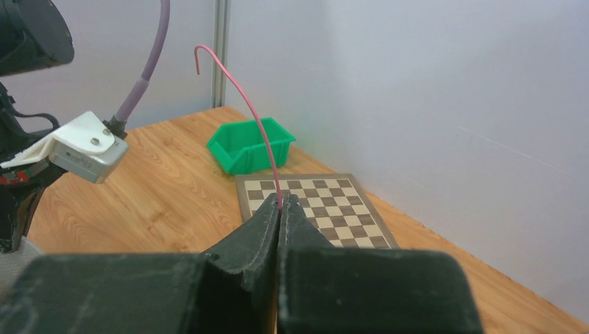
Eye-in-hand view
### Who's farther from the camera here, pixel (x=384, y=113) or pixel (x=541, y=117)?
pixel (x=384, y=113)

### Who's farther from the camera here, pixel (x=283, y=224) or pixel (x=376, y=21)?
pixel (x=376, y=21)

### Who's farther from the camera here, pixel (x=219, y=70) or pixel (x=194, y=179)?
pixel (x=219, y=70)

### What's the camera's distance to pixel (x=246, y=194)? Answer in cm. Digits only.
61.4

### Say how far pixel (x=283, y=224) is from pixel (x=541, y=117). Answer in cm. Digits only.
56.2

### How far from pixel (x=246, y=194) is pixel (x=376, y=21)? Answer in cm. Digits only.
43.5

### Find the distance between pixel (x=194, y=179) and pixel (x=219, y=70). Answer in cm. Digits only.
42.2

